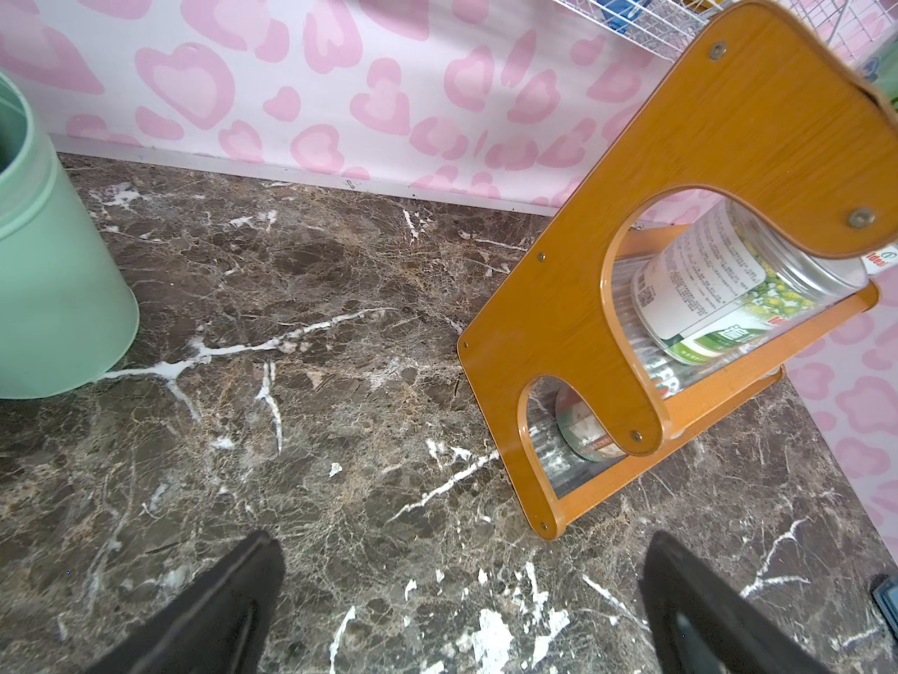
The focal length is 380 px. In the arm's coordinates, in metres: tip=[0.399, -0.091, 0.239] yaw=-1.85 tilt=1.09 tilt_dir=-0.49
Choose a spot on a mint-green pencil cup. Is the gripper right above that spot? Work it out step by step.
Mint-green pencil cup: at (35, 310)
Spot straight below the gripper: (344, 582)
Gap right in the picture ≈ -0.190 m
Gap up in the picture ≈ 0.110 m
Picture right, in the arm's axes = (cos(yaw), sin(yaw)) = (cos(-1.85), sin(-1.85)) = (-0.276, -0.961)
Picture up, in the arm's axes = (-sin(yaw), cos(yaw)) = (0.961, -0.276)
Move = gap right × picture right + gap up × picture up = -0.190 × (-0.276, -0.961) + 0.110 × (0.961, -0.276) = (0.158, 0.152) m
New position = tip + move = (0.399, -0.091) + (0.158, 0.152) = (0.557, 0.061) m
Length of the move = √(0.158² + 0.152²) = 0.219 m
Lined up (within 0.02 m)? 0.219 ≥ 0.02, so no
